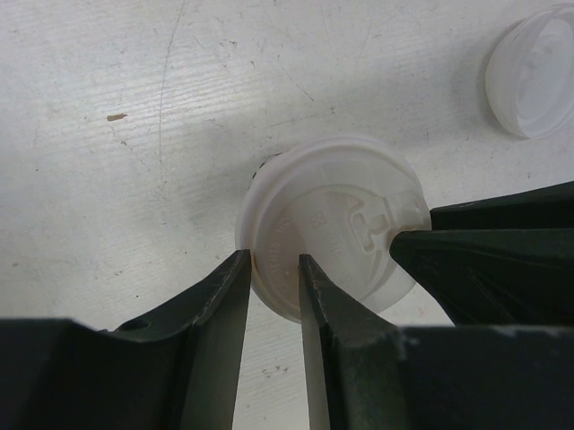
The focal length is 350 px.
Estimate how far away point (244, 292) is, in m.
0.130
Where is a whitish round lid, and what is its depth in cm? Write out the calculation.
Position in the image: (531, 66)
Endpoints: (529, 18), (529, 137)
Span in the image = 137 - 18 = 119 px
Real span ≈ 8.4 cm
Depth = focal length · real span / span in the image = 350 · 8.4 / 119 = 24.7 cm
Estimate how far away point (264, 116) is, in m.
0.246
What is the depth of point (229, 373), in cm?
10.2
